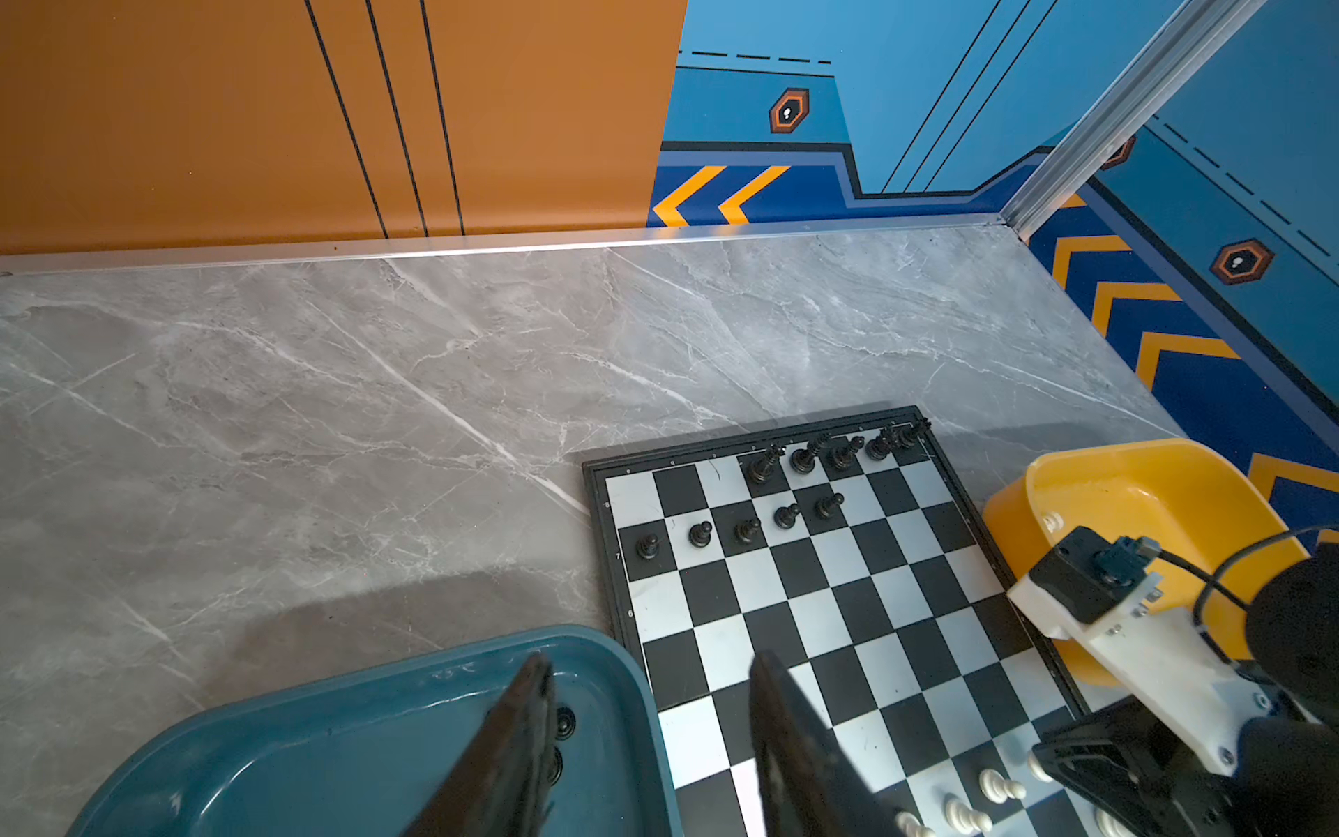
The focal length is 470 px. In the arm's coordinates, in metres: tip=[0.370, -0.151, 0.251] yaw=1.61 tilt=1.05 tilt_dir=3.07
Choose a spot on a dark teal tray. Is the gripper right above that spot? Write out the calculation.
Dark teal tray: at (405, 674)
Going straight down, the gripper lands at: (577, 720)
Offset right in the picture ≈ -0.089 m
Offset up in the picture ≈ 0.017 m
Picture right, in the arm's axes = (cos(yaw), sin(yaw)) = (cos(1.61), sin(1.61)) = (-0.039, 0.999)
Picture up, in the arm's axes = (-sin(yaw), cos(yaw)) = (-0.999, -0.039)
Move = offset right × picture right + offset up × picture up = -0.089 × (-0.039, 0.999) + 0.017 × (-0.999, -0.039) = (-0.014, -0.090) m
Goal = tip + move = (0.370, -0.151) + (-0.014, -0.090) = (0.356, -0.241) m
Length of the move = √((-0.014)² + (-0.090)²) = 0.091 m
Lined up (within 0.02 m)? 0.091 ≥ 0.02, so no
